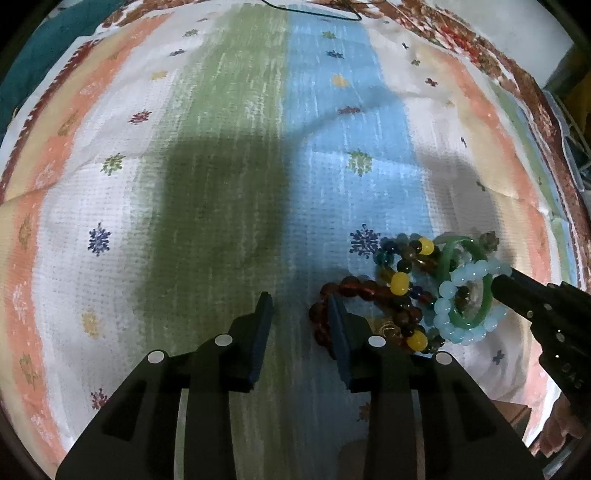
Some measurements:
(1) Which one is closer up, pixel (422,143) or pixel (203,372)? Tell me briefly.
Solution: Pixel (203,372), by the look of it.
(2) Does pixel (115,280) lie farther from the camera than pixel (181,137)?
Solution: No
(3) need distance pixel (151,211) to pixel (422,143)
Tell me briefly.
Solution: Estimated: 22.7 centimetres.
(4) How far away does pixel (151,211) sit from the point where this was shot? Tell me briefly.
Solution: Approximately 12.4 centimetres.
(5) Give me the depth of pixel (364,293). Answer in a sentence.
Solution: Pixel (364,293) sits about 13.1 centimetres away.
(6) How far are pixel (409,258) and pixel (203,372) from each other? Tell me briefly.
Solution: Best guess: 12.9 centimetres.
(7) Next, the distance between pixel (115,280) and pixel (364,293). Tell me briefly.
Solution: Roughly 15.7 centimetres.
